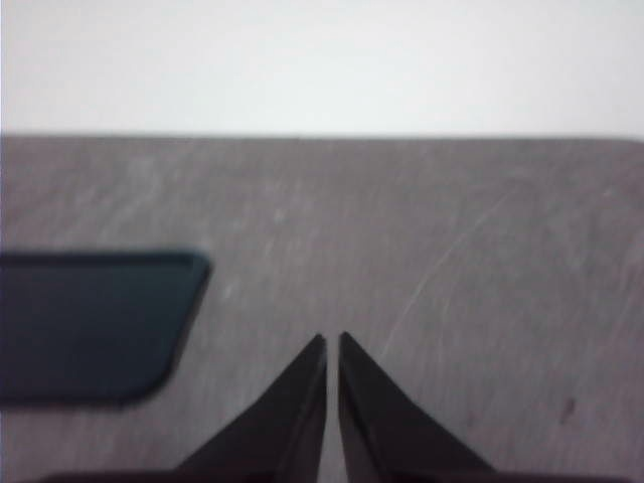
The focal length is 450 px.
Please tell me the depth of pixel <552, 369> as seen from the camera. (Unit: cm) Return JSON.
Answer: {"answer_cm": 29.2}
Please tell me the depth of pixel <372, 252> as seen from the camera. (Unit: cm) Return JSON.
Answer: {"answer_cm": 41.1}
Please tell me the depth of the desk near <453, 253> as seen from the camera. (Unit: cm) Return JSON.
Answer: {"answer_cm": 41.2}
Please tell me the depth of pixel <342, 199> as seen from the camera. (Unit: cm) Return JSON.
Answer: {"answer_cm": 50.6}
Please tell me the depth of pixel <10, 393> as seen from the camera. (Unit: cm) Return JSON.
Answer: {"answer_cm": 25.9}
